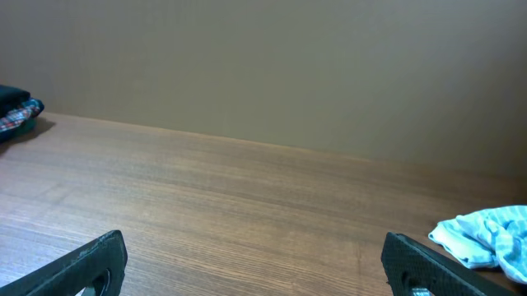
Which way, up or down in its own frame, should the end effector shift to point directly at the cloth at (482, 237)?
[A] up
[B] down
B
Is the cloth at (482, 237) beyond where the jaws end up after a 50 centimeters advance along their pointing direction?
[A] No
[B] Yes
A
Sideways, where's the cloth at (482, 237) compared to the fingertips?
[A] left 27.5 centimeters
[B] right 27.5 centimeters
B
